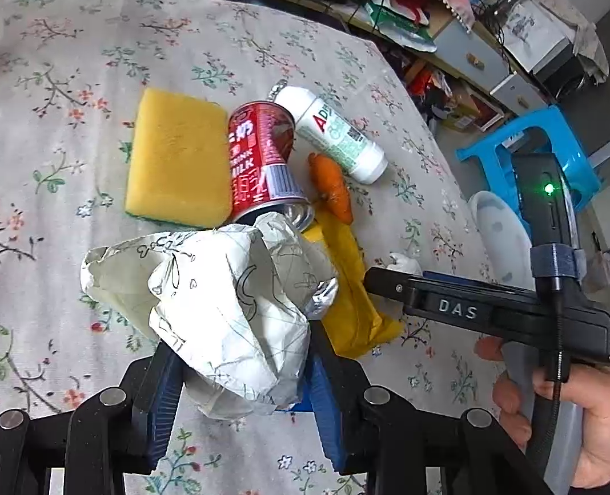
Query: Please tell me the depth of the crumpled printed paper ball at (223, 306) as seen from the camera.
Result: It's 3.5in away.
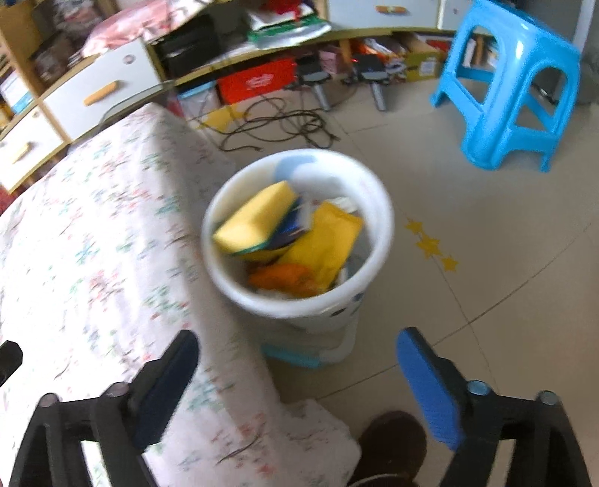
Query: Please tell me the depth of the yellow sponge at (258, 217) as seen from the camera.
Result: It's 9.3in away.
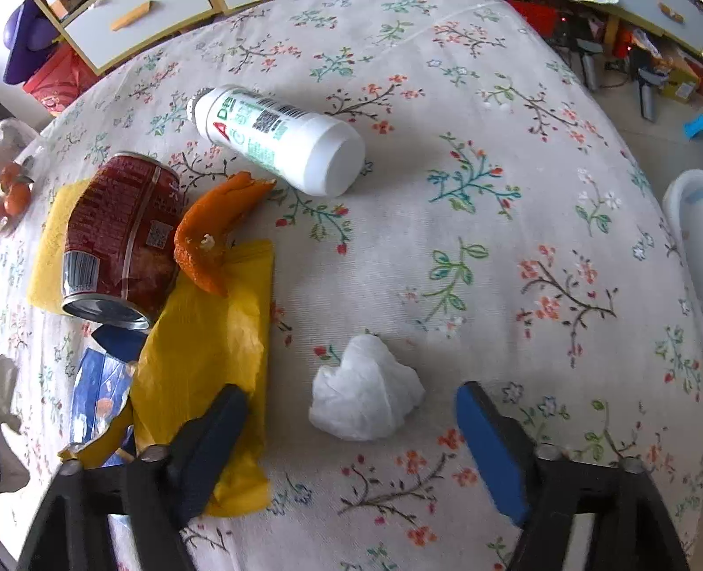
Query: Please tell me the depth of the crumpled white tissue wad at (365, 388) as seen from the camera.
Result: It's 4.0in away.
